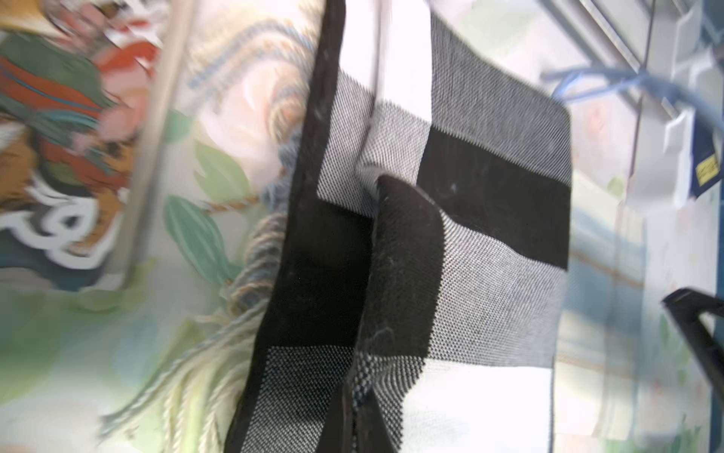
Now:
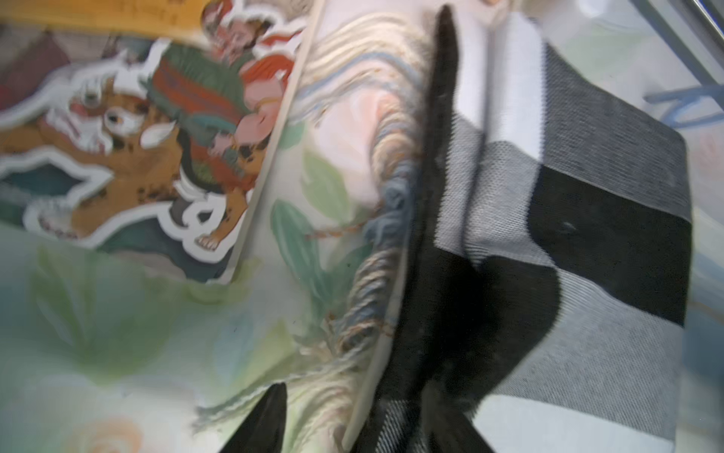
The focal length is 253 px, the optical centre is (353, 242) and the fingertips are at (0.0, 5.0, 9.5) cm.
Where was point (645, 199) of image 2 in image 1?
[529, 161]
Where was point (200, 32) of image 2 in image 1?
[40, 18]
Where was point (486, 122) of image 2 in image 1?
[376, 84]
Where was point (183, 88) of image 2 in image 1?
[24, 83]
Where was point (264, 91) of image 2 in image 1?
[127, 82]
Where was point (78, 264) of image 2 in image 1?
out of view
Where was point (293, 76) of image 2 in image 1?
[165, 63]
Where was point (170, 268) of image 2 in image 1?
[36, 281]
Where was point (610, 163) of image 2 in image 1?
[498, 129]
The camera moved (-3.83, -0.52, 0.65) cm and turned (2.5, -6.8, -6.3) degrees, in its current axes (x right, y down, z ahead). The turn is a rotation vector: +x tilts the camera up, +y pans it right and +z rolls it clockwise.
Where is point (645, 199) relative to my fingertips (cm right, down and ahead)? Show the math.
Same point in image 1: (529, 161)
Lens distortion: small
With the camera's turn undone = (529, 161) rotated by (-2.5, 6.8, 6.3) degrees = (583, 189)
Disparity in x = 583 - 645 = -62 px
Pixels from centre = 583 - 353 = 230 px
Depth = (focal length × move right - pixels from centre × move ahead) / disparity = (253 × (-3.83) - 230 × 0.65) / (-62) = (-968.99 - 149.5) / (-62) = -1118.49 / (-62) = 18.0 cm
Right of the camera = (x - centre x) × depth / focal length = (645 - 353) × 18.0 / 253 = 20.8 cm
Down from the camera = (y - centre y) × depth / focal length = (199 - 242) × 18.0 / 253 = -3.1 cm
Offset = (right, down, depth) - fingertips = (20.8, -3.1, 18.0) - (0.0, 5.0, 9.5) = (20.8, -8.1, 8.5) cm
Between the fingers? no
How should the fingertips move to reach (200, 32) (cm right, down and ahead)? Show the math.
Same point in image 1: (40, 18)
Lens distortion: small
With the camera's turn undone = (40, 18) rotated by (-2.5, 6.8, 6.3) degrees = (136, 35)
Disparity in x = 136 - 200 = -64 px
Pixels from centre = 136 - 353 = -217 px
Depth = (focal length × move right - pixels from centre × move ahead) / disparity = (253 × (-3.83) - (-217) × 0.65) / (-64) = (-968.99 - (-141.05)) / (-64) = -827.94 / (-64) = 12.9 cm
Right of the camera ≈ -7.8 cm
Down from the camera ≈ -10.0 cm
Offset = (right, down, depth) - fingertips = (-7.8, -10.0, 12.9) - (0.0, 5.0, 9.5) = (-7.8, -15.0, 3.4) cm
Between the fingers? no
